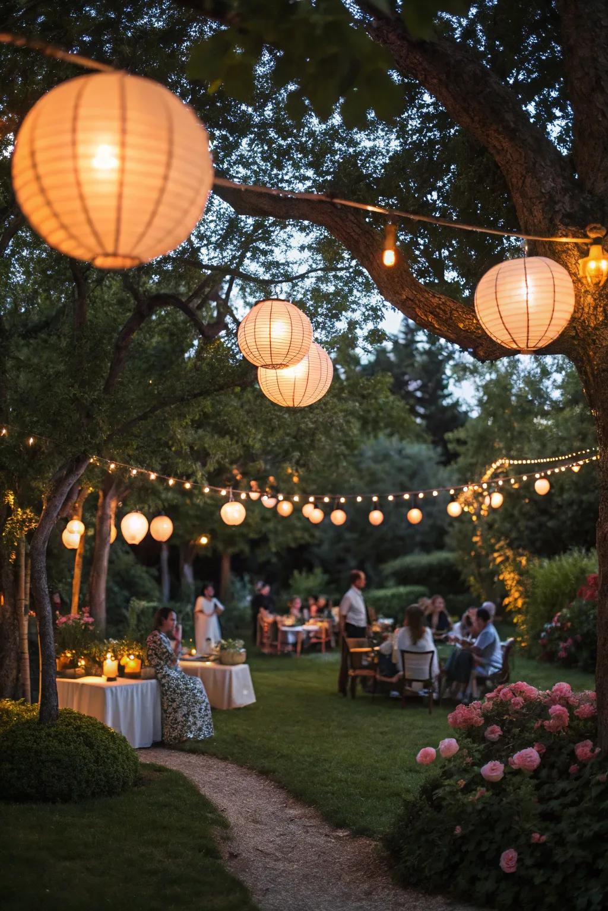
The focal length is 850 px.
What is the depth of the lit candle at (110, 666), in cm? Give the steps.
Edge pixels: (110, 652), (110, 681)
Actual size ≈ 32.2 cm
Apparent size = 681 − 652 = 29 px
Distance from the camera = focal length × actual size ÷ apparent size = 850 × 32.2 ÷ 29 = 943.8 cm
